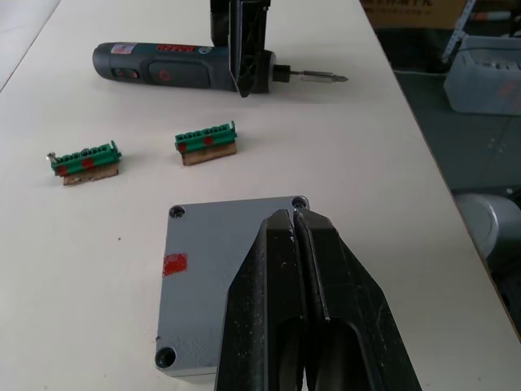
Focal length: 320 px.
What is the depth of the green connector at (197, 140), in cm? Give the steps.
Real size ≈ 4.7 cm
Edge pixels: (176, 146), (234, 131)
Size in pixels = sqrt((234 - 176)^2 + (146 - 131)^2) = 60 px
Distance = focal length * real size / size in pixels = 320 * 4.7 / 60 = 25.1 cm
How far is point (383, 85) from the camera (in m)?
0.309
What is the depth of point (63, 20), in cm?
39.4
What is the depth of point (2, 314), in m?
0.191
